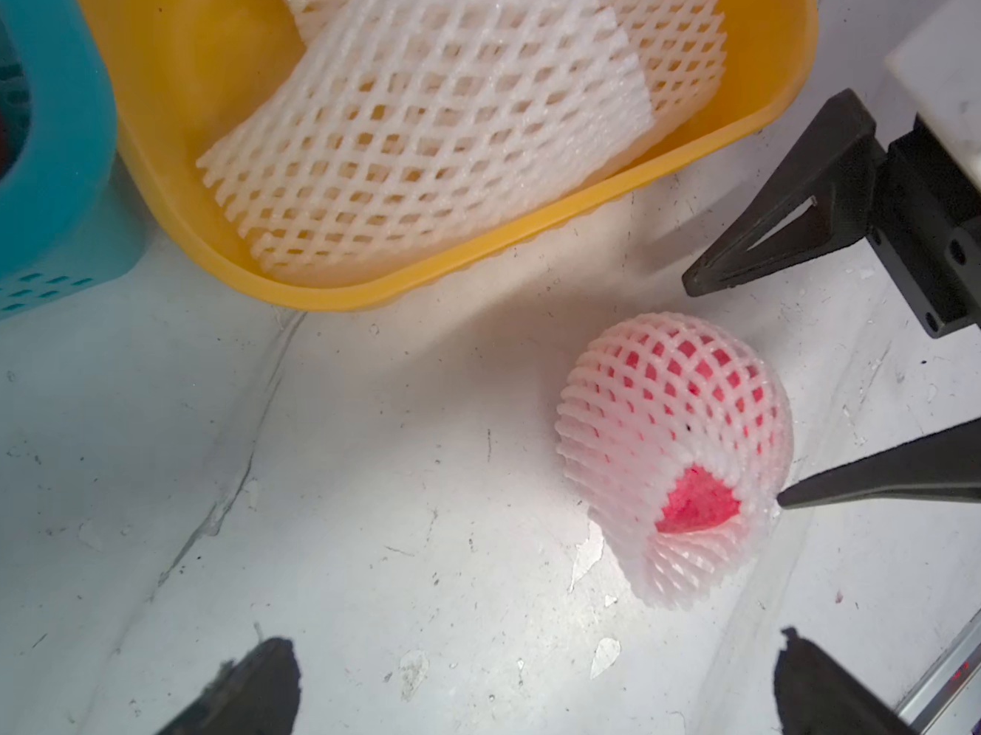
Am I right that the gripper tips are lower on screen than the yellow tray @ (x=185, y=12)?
yes

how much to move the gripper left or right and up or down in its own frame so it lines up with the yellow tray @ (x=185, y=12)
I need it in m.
left 0.139, up 0.122

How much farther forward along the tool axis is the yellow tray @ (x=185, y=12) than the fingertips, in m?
0.170

